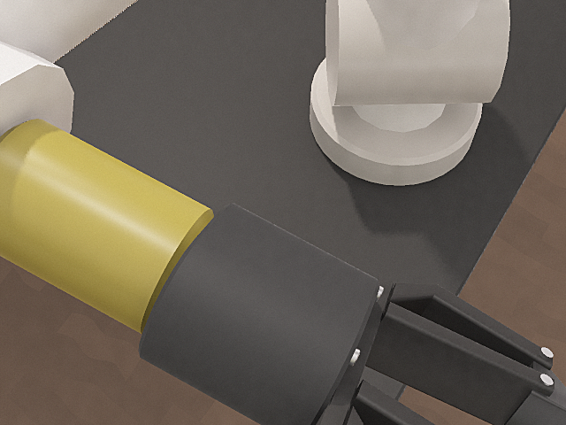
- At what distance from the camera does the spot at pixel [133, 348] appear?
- 151.3 cm.
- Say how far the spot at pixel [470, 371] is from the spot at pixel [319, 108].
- 37.1 cm.
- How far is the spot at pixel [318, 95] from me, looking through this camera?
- 59.9 cm.
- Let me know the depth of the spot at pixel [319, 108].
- 59.2 cm.
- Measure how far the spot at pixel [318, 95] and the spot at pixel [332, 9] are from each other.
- 8.0 cm.
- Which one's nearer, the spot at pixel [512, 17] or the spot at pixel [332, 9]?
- The spot at pixel [332, 9].
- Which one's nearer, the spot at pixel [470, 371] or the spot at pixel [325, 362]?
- The spot at pixel [325, 362].
